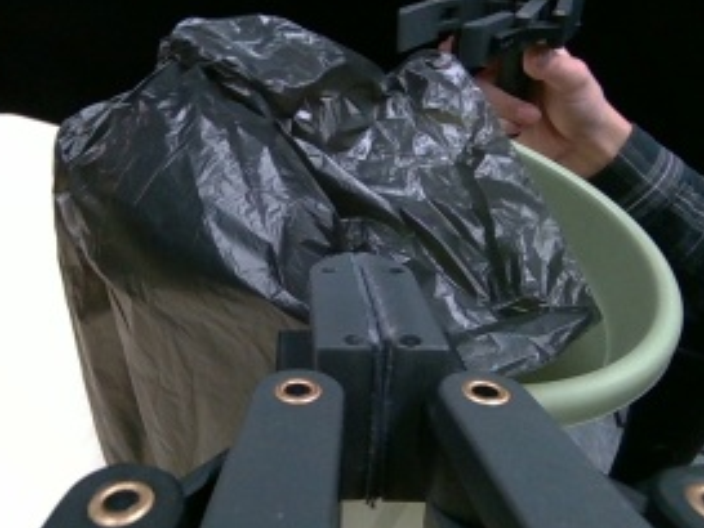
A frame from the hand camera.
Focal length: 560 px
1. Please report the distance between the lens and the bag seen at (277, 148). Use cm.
17.0 cm.
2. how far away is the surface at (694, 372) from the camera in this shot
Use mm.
515 mm.
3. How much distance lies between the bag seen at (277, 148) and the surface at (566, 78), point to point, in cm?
30.0 cm.
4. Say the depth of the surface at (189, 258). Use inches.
5.4 in.
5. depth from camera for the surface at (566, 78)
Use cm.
39.9 cm.
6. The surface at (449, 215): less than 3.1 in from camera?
No.
